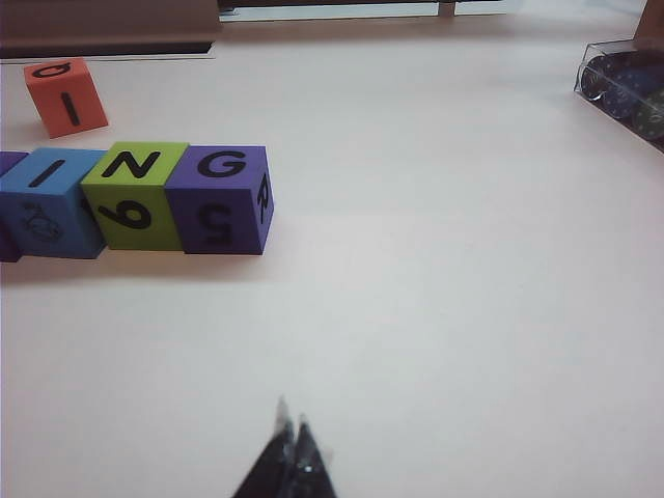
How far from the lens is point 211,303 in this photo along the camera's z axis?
0.271 m

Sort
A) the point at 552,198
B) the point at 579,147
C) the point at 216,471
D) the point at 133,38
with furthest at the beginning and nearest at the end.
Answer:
the point at 133,38, the point at 579,147, the point at 552,198, the point at 216,471

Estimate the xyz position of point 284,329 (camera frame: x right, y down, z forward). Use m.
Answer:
(-0.029, 0.044, 0.254)

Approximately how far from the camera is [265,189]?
12.09 inches

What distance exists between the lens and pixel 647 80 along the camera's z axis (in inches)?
15.73

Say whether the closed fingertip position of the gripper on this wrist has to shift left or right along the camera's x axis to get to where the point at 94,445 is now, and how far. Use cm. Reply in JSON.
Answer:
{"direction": "left", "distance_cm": 9.7}

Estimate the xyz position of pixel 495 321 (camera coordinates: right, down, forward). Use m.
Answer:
(0.085, 0.040, 0.255)

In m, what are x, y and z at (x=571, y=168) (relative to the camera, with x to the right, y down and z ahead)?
(0.182, -0.061, 0.369)

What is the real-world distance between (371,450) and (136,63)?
549 millimetres

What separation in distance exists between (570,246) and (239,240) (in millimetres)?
209

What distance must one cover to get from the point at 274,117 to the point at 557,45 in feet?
1.250

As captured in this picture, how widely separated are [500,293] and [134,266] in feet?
0.730

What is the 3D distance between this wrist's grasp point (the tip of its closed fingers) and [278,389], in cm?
13.6

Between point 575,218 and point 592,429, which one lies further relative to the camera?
point 575,218

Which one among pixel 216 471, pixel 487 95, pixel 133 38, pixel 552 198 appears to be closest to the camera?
pixel 216 471

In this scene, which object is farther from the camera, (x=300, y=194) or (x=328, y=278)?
(x=300, y=194)

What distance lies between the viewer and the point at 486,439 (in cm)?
20.5

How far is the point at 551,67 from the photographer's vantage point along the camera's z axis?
53.0cm

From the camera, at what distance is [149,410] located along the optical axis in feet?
0.721

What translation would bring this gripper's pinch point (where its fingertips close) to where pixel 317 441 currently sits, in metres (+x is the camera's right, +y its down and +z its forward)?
(0.000, 0.048, 0.111)

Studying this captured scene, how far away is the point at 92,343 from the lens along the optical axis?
25.0 centimetres

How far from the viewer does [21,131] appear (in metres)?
0.445

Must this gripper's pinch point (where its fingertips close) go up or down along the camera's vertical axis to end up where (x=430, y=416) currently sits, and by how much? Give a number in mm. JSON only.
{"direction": "down", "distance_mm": 39}

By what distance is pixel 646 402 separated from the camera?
217 millimetres

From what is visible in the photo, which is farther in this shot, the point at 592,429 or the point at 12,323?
the point at 12,323

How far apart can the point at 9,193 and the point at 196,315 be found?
0.130m

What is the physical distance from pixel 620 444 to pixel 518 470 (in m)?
0.048
